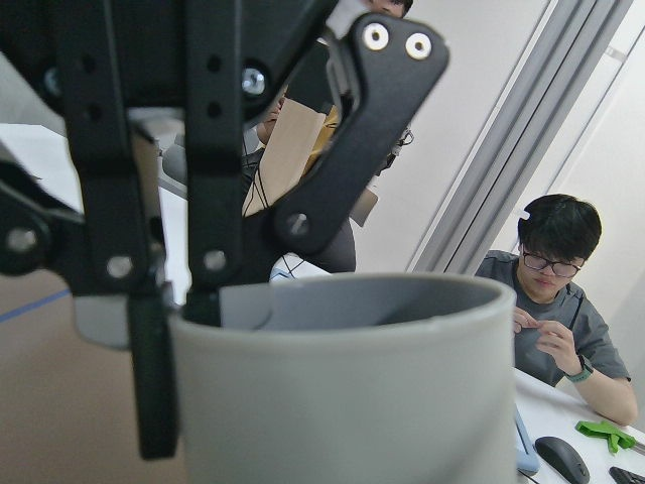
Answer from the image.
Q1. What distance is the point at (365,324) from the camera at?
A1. 173 millimeters

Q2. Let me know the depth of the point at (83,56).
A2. 97 millimeters

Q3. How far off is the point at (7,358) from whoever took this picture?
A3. 445 millimeters

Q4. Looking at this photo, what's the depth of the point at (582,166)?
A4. 2243 millimeters

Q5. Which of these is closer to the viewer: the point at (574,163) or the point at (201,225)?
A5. the point at (201,225)

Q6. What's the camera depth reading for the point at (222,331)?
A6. 97 millimeters

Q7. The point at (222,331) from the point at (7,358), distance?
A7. 457 millimeters

